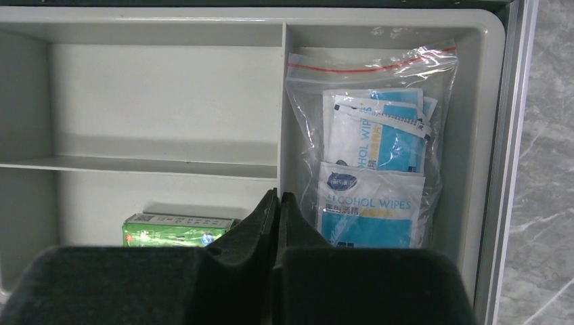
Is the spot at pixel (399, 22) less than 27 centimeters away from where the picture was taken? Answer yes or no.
yes

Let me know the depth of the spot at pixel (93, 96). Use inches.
approximately 6.9 inches

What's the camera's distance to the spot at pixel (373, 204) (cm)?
approximately 13.7 centimeters

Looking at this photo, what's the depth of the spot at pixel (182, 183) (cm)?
approximately 17.8 centimeters

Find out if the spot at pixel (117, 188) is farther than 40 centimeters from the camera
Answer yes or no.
no

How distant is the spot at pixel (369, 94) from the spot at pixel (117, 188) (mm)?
approximately 161 millimeters

